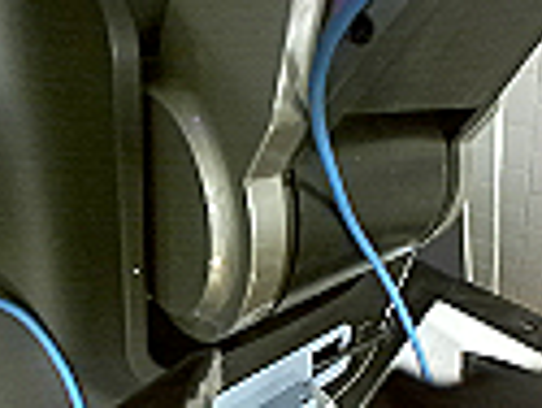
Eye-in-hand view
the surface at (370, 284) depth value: 14.4 inches.
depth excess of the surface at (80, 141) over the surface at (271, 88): 1.6 inches.
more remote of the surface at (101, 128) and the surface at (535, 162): The surface at (535, 162).
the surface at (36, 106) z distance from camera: 6.1 inches.
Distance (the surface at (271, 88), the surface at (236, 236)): 2.0 inches.
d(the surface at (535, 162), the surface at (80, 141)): 47.1 inches.
